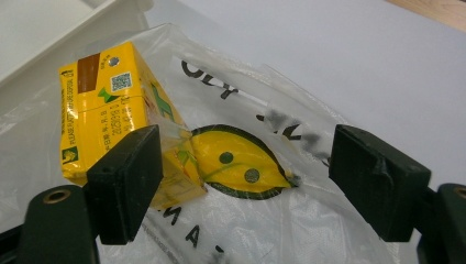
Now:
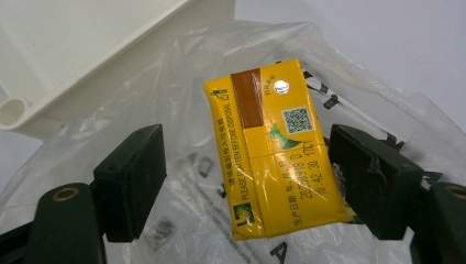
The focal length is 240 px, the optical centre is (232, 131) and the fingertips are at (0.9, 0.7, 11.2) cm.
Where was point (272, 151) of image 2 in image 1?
[97, 105]
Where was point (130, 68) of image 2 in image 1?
[38, 82]
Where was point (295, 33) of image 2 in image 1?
[158, 33]
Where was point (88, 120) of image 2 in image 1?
out of view
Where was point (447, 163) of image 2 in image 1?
[319, 127]
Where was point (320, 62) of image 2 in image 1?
[192, 55]
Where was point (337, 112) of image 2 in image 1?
[234, 101]
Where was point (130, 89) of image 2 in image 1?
[37, 99]
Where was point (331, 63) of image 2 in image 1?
[198, 53]
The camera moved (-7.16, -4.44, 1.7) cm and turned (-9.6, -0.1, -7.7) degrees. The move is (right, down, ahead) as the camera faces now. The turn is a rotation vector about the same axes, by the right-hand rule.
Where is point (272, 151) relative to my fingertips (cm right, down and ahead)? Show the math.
Match in image 1: (97, 105)
Lens distortion: small
Corrected for the turn = (97, 105) rotated by (9.6, 0.1, 7.7) degrees = (100, 44)
Shift in x = 100 − 272 = -172 px
Pixels from centre = 100 − 232 = -132 px
Depth = (focal length × move right − pixels from centre × move ahead) ÷ shift = (240 × (-7.16) − (-132) × 1.7) ÷ (-172) = (-1718.4 − (-224.4)) ÷ (-172) = -1494 ÷ (-172) = 8.7 cm
Right of the camera = (x − centre x) × depth ÷ focal length = (272 − 232) × 8.7 ÷ 240 = 1.4 cm
Down from the camera = (y − centre y) × depth ÷ focal length = (151 − 131) × 8.7 ÷ 240 = 0.7 cm
From the fingertips = (right, down, depth) − fingertips = (1.4, 0.7, 8.7) − (0.9, 0.7, 11.2) = (0.5, 0.0, -2.5) cm
Between the fingers? yes
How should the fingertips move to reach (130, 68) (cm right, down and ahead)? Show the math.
Match in image 1: (38, 82)
Lens distortion: small
Corrected for the turn = (38, 82) rotated by (9.6, 0.1, 7.7) degrees = (39, 11)
Shift in x = 39 − 130 = -91 px
Pixels from centre = 39 − 232 = -193 px
Depth = (focal length × move right − pixels from centre × move ahead) ÷ shift = (240 × (-7.16) − (-193) × 1.7) ÷ (-91) = (-1718.4 − (-328.1)) ÷ (-91) = -1390.3 ÷ (-91) = 15.3 cm
Right of the camera = (x − centre x) × depth ÷ focal length = (130 − 232) × 15.3 ÷ 240 = -6.5 cm
Down from the camera = (y − centre y) × depth ÷ focal length = (68 − 131) × 15.3 ÷ 240 = -4.0 cm
From the fingertips = (right, down, depth) − fingertips = (-6.5, -4.0, 15.3) − (0.9, 0.7, 11.2) = (-7.4, -4.7, 4.1) cm
Between the fingers? no
